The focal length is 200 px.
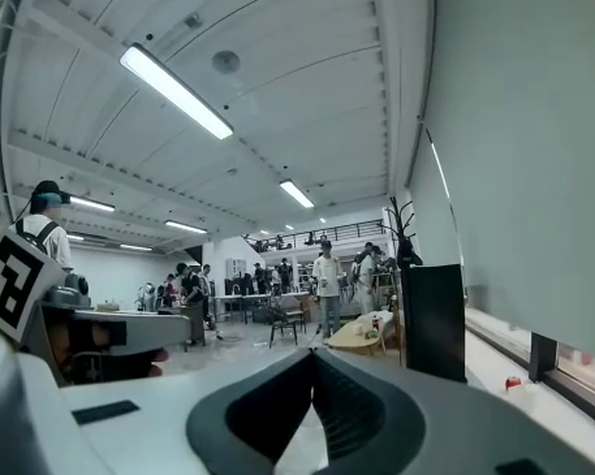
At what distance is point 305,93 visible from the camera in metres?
1.759

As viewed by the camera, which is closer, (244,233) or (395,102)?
(395,102)

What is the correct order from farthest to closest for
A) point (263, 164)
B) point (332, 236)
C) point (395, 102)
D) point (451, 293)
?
point (332, 236) > point (263, 164) > point (395, 102) > point (451, 293)

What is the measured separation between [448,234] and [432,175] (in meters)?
0.662

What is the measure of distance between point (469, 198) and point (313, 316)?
397.8 centimetres

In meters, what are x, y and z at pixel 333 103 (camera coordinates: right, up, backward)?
(0.357, 1.443, -1.888)

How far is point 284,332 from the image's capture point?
3675mm

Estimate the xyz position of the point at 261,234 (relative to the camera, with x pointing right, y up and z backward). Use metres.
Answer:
(-0.955, 0.074, -5.151)

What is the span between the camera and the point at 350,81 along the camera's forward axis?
1.609 metres

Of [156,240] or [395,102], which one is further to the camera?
[156,240]

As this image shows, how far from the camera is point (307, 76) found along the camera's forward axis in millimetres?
1565

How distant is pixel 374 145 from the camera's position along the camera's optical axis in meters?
2.574

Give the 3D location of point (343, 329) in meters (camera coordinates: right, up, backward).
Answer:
(0.496, -1.029, -2.000)

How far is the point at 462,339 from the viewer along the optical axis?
87.5cm

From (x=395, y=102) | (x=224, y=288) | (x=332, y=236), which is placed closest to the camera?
(x=395, y=102)

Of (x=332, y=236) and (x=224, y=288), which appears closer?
(x=224, y=288)

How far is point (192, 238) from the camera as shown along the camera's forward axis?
16.370 feet

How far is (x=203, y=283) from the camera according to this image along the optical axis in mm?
3686

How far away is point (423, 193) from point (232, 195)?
335.8cm

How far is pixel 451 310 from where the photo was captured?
946mm

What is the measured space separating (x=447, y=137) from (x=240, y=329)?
476.7cm

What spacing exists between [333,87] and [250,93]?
80.7 centimetres

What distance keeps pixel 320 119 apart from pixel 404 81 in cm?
100.2
